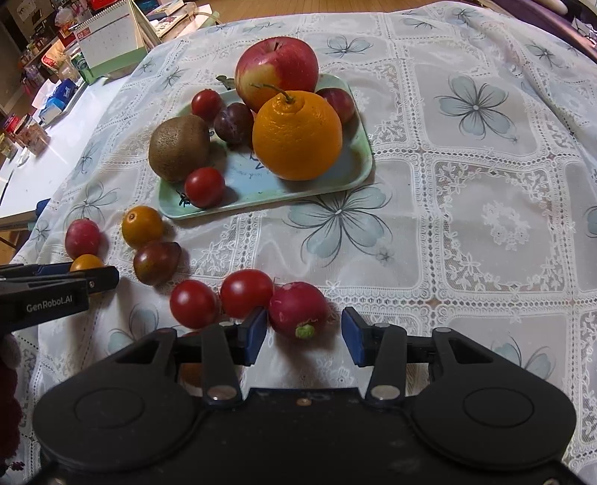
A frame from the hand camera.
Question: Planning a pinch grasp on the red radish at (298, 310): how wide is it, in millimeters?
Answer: Around 33 mm, I'd say.

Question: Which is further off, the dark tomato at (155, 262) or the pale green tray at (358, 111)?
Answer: The pale green tray lies farther out.

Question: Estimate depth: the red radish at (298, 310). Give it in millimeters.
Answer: It's 153 mm away.

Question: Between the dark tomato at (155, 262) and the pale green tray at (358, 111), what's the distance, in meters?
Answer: Around 0.219 m.

